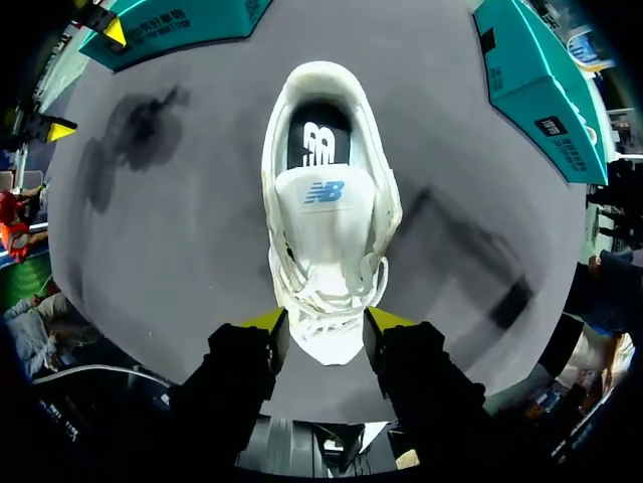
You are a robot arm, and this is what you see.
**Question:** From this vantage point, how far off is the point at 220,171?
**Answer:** Roughly 22.2 cm.

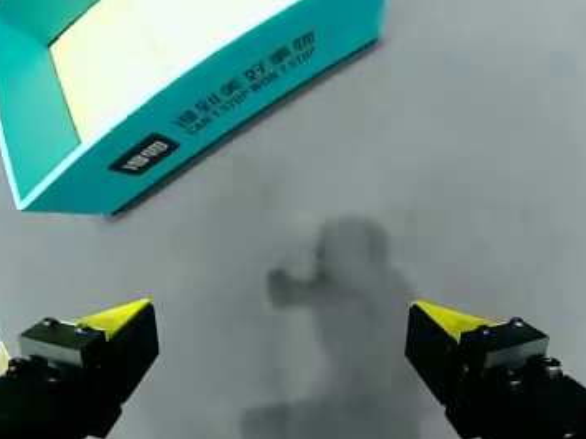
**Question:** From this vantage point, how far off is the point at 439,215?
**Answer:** Roughly 32.4 cm.

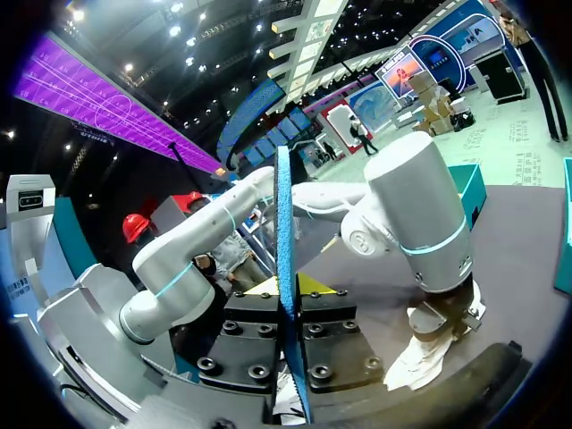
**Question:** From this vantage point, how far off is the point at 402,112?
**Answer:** Roughly 560.4 cm.

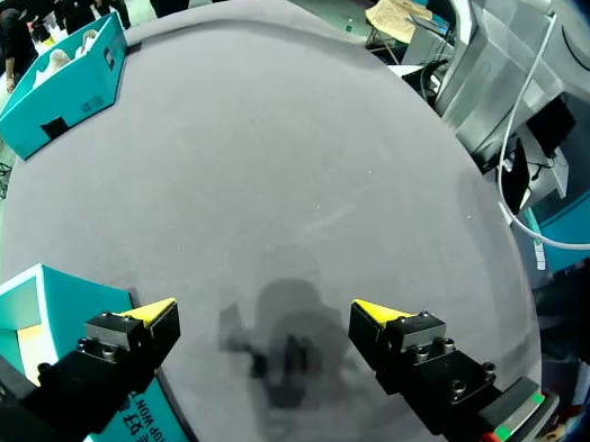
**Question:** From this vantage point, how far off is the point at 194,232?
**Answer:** Roughly 26.2 cm.

